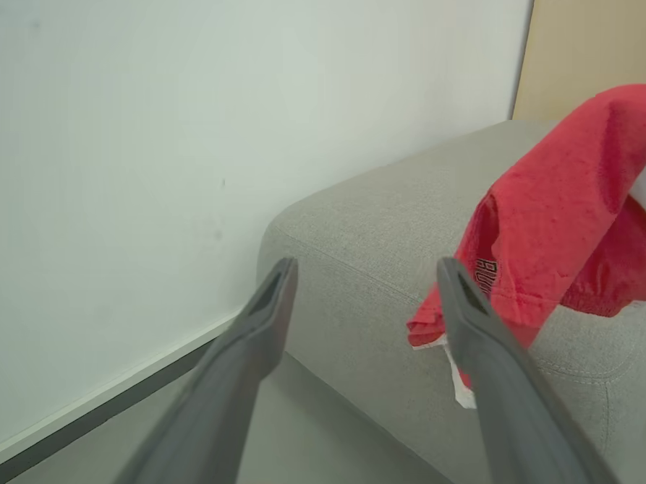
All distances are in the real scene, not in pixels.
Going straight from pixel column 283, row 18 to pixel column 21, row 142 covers 43 centimetres.
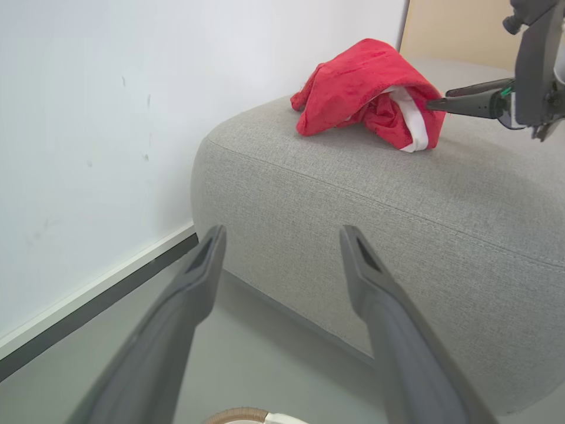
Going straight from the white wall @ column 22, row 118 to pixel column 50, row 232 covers 17 centimetres.
